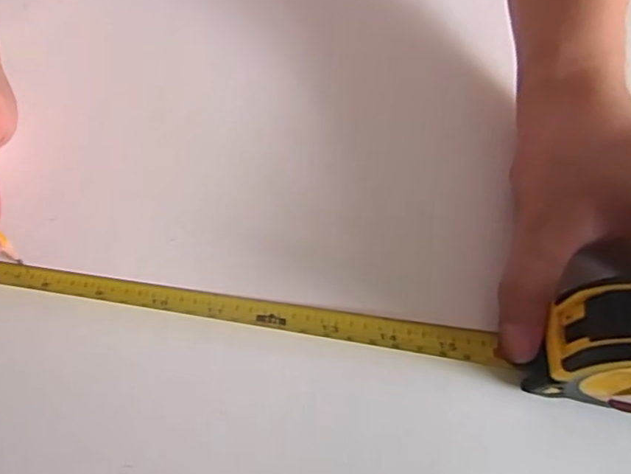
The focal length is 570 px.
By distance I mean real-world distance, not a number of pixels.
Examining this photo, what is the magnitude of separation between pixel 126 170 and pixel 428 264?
0.504 feet

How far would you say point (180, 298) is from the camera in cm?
25.4

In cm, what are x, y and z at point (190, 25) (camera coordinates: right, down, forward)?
(-7.2, -12.1, 32.1)

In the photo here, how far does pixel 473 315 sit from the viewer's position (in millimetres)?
281

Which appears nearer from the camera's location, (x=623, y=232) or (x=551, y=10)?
(x=623, y=232)

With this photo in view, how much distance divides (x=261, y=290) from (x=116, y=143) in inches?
4.18

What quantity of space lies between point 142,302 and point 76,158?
0.086m

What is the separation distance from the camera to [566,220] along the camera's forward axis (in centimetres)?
26.5

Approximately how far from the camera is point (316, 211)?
0.295 metres

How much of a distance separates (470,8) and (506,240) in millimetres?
160

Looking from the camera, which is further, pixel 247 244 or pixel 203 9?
pixel 203 9

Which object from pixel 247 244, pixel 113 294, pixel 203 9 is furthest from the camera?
pixel 203 9

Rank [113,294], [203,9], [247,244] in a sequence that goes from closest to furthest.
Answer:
[113,294] → [247,244] → [203,9]

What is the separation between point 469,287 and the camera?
0.937 feet

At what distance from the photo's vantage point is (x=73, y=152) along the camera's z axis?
27.5 centimetres

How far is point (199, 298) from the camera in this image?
256 mm

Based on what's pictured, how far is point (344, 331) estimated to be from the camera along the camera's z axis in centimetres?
26.2

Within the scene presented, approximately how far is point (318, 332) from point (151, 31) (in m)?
0.193

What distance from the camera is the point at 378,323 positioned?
0.267m

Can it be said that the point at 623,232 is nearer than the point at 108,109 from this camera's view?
Yes

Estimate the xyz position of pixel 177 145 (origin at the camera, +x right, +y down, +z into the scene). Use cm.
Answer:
(-7.2, -4.7, 28.9)

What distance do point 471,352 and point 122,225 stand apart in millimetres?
167

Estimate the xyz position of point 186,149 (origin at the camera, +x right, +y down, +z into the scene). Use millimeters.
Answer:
(-67, -45, 289)
